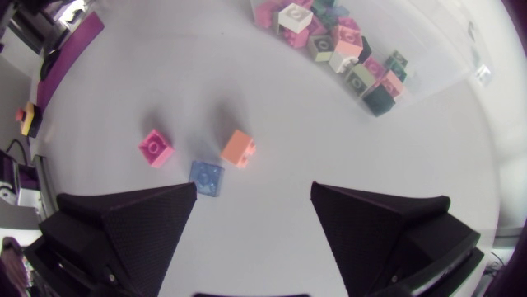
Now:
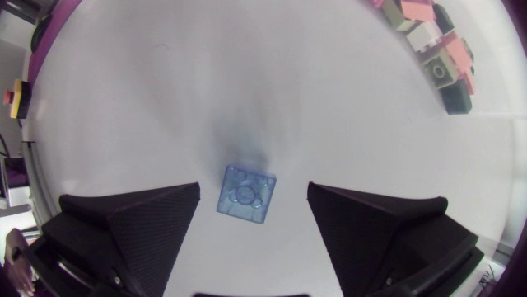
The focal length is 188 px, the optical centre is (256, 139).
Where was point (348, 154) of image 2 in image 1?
[276, 154]
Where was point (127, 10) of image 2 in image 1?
[130, 61]
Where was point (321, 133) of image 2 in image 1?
[255, 141]
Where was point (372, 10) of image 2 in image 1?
[300, 50]
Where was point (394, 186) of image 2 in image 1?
[321, 176]
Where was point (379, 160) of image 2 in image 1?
[302, 157]
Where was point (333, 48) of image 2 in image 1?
[264, 85]
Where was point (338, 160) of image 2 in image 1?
[268, 158]
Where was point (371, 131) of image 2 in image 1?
[293, 137]
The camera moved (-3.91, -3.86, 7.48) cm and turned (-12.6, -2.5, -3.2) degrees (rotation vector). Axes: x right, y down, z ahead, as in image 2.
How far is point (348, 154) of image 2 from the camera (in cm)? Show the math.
In image 1: (276, 154)
Lens distortion: too large to triangulate
Estimated depth ≈ 13.0 cm
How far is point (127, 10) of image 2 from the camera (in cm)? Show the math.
In image 1: (130, 61)
Lens distortion: too large to triangulate
Estimated depth ≈ 15.0 cm
